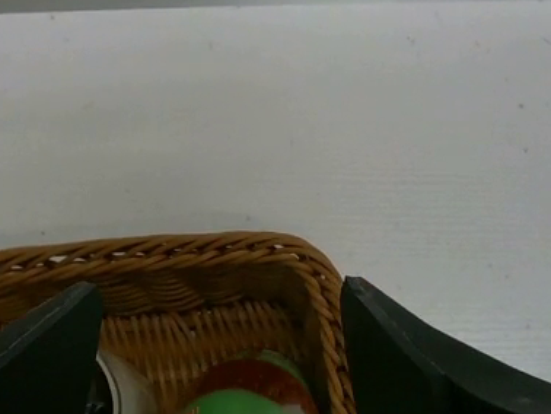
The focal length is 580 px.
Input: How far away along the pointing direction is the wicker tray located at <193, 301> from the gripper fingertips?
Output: 3.2in
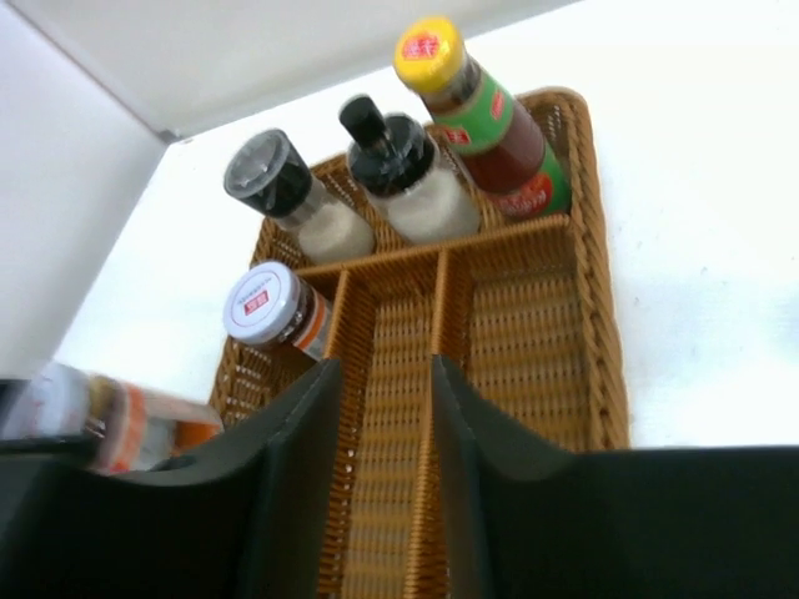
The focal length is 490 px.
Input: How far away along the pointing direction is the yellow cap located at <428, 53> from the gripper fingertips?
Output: 5.8in
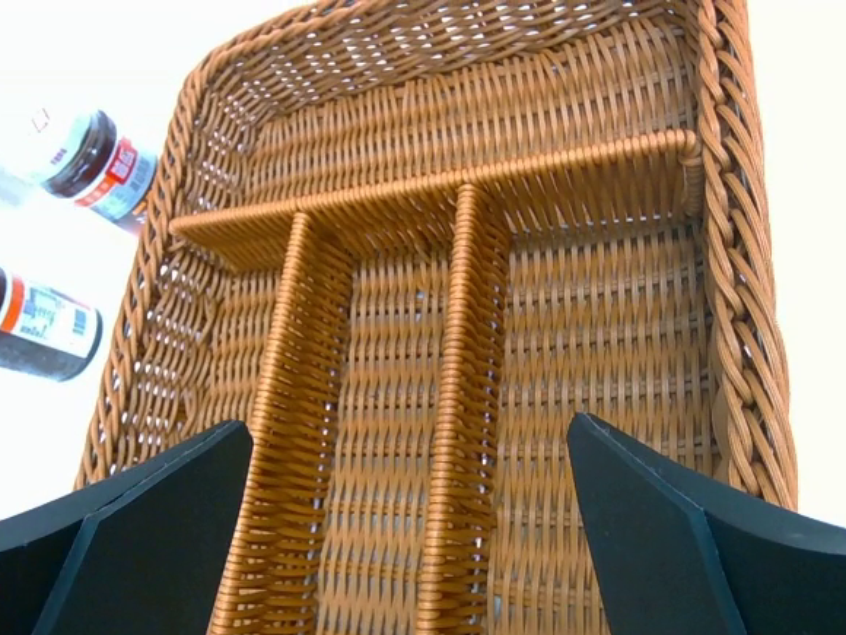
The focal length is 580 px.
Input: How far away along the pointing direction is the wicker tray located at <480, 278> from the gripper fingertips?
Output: 3.7in
